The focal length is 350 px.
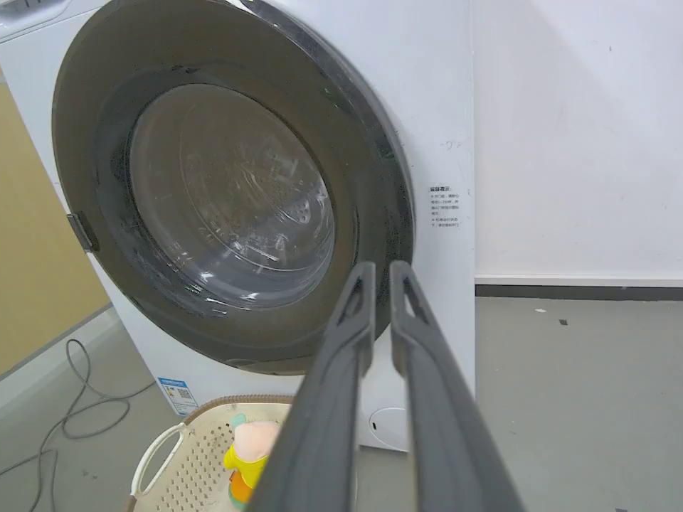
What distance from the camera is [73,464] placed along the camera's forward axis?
755mm

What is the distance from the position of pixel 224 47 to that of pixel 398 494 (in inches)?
25.83

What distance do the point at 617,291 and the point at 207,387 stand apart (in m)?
0.984

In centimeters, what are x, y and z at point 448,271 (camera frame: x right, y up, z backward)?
(12.6, -1.8, -40.1)

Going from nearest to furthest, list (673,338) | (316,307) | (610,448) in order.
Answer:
1. (316,307)
2. (610,448)
3. (673,338)

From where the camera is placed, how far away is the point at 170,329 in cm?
57.4

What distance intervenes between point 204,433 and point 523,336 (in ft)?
2.336

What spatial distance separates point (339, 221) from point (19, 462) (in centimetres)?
93.9

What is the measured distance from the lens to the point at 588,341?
0.751 meters

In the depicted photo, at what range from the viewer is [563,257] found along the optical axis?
2.752ft

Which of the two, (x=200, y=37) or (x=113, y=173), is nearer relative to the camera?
(x=200, y=37)

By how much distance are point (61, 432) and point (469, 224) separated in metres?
1.027

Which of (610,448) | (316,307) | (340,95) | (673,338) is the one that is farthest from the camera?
(673,338)

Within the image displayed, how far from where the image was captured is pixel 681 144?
654 millimetres

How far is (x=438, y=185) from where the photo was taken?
35.9 cm

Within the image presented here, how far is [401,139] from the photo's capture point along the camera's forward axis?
351 millimetres

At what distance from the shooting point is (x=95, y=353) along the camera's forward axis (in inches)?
43.97

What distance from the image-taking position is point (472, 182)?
34.6 centimetres

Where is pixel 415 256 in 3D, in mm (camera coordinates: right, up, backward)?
(87, 0, -407)

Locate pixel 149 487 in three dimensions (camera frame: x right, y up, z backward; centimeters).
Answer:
(-27.5, -33.3, -51.6)

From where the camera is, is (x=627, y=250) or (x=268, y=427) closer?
(x=268, y=427)

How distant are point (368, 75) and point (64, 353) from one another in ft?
4.055

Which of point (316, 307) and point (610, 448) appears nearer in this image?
point (316, 307)
